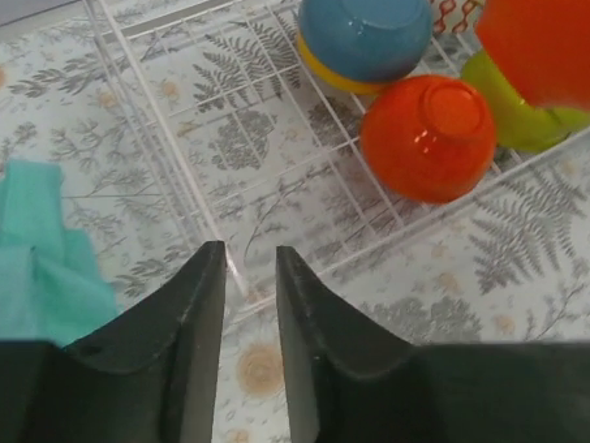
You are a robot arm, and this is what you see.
**Question:** Locate an upturned red-orange bowl with one point.
**Answer:** (427, 137)

**Question:** Quick check: how far is pixel (112, 179) from pixel (516, 194)?
**Answer:** 14.7 inches

**Question:** At which pixel can you see a blue bowl, and how far away, in inches?
**Answer:** (365, 17), 15.6 inches

